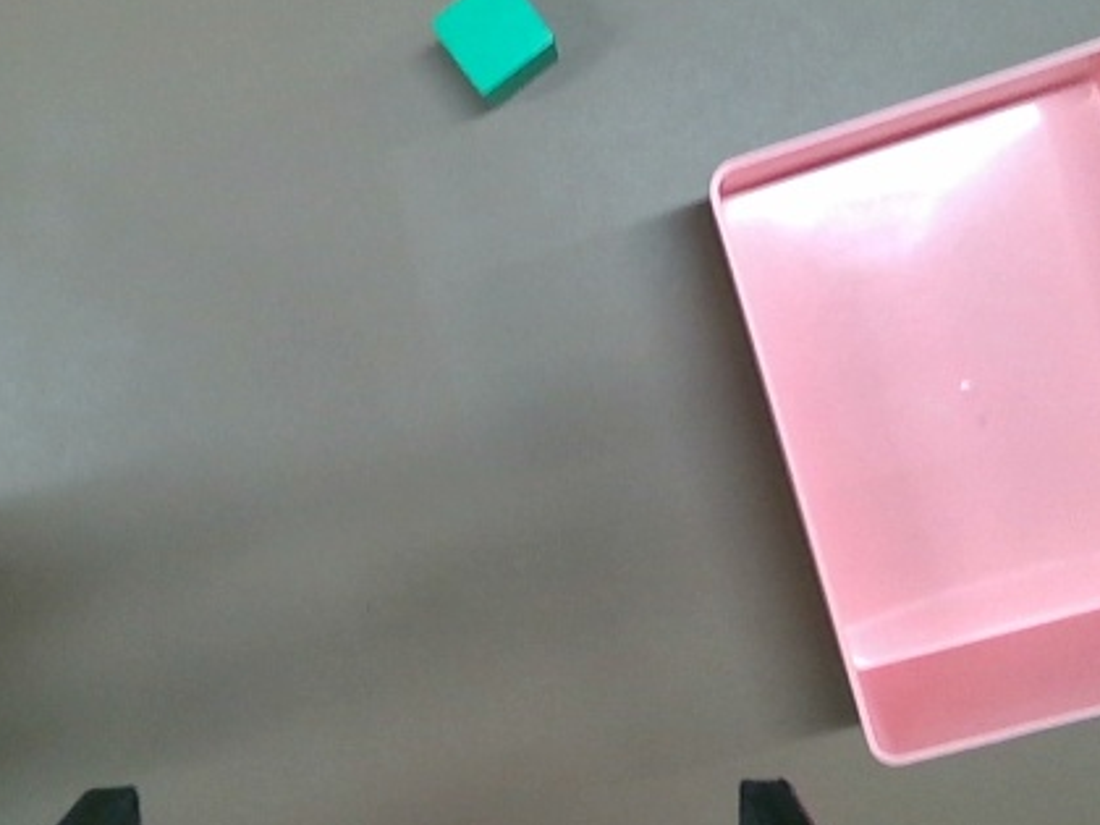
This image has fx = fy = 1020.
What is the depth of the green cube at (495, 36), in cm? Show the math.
Actual size ≈ 4.8 cm
Edges: (459, 64), (532, 8)
Apparent size = √((532 − 459)² + (64 − 8)²) = 92 px
Depth = focal length × actual size / apparent size = 1020 × 4.8 / 92 = 53.2 cm
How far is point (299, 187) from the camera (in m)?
0.617
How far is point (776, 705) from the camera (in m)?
0.632
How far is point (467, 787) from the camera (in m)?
0.663
